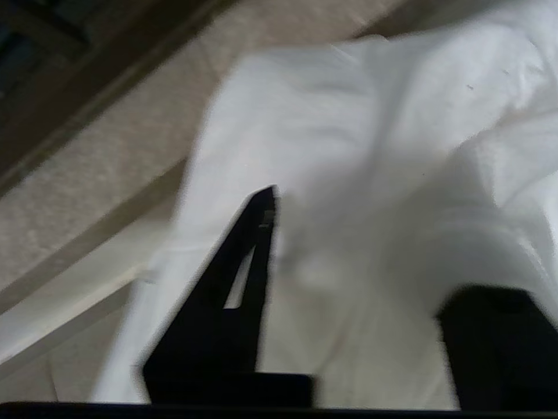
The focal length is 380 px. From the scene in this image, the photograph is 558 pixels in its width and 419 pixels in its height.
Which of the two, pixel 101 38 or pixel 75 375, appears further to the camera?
pixel 75 375

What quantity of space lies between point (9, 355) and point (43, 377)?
0.326 feet

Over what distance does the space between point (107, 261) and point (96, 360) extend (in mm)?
287

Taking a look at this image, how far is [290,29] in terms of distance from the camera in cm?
31.8

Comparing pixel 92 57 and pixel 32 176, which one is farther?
pixel 32 176

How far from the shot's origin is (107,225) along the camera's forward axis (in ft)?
1.306

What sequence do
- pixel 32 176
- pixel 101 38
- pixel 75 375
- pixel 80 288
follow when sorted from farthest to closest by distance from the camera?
pixel 75 375 → pixel 80 288 → pixel 32 176 → pixel 101 38

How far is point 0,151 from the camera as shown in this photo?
374 mm

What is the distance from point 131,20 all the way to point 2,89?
13.9cm

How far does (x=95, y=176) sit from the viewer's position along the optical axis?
0.388m

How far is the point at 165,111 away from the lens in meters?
0.360

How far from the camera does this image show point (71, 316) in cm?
66.3

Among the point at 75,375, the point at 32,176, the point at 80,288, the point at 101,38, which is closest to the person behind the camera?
the point at 101,38

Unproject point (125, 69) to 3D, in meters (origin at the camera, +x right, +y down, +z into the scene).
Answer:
(-0.135, -0.123, 0.350)

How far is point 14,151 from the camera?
380 millimetres

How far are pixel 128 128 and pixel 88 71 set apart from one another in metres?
0.058

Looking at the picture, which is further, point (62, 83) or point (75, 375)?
point (75, 375)

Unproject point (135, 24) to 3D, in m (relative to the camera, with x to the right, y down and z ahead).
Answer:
(-0.114, -0.148, 0.317)

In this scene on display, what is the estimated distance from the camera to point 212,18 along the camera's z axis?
340 mm

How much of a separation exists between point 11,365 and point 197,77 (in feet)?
2.340

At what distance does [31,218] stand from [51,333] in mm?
370

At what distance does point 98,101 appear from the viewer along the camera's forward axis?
0.369m

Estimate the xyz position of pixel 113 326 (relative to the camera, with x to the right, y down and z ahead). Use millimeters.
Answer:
(-299, 213, 717)
